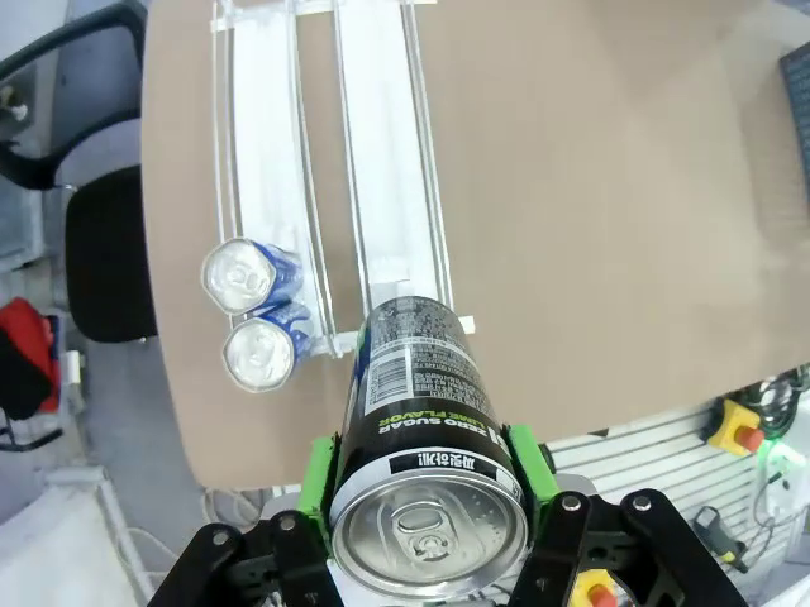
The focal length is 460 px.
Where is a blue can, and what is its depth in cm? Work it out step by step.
Location: (262, 350)
Opposite edges: (256, 316), (287, 378)
Span in the image = √((287 − 256)² + (378 − 316)²) = 69 px
True span ≈ 4.8 cm
Depth = focal length × true span / span in the image = 460 × 4.8 / 69 = 32.0 cm
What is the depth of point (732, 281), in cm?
48.1
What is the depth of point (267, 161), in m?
0.415
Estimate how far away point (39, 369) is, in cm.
106.7
